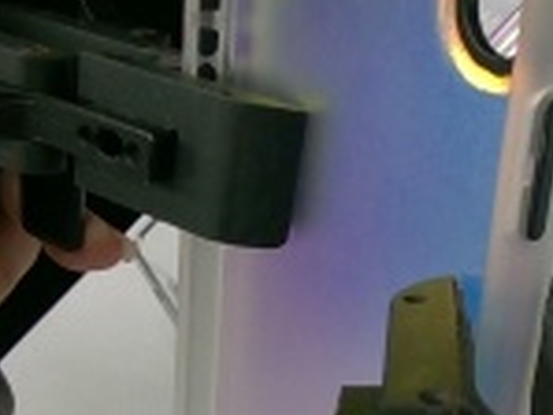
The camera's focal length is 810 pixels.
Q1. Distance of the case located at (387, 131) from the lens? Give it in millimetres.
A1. 121 mm

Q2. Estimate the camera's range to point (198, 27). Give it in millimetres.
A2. 143 mm

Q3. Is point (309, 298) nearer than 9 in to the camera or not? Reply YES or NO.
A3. YES

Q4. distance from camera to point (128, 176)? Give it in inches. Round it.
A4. 5 in

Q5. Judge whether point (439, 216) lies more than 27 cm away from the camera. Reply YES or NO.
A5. NO

